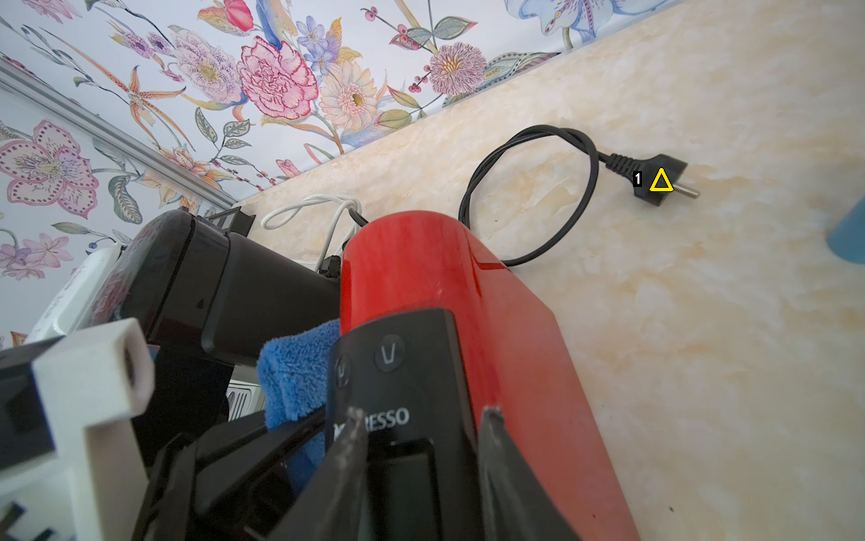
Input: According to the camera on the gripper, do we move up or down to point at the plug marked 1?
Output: up
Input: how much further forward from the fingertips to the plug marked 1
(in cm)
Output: 18.5 cm
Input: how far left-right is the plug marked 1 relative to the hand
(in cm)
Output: 19.1 cm right
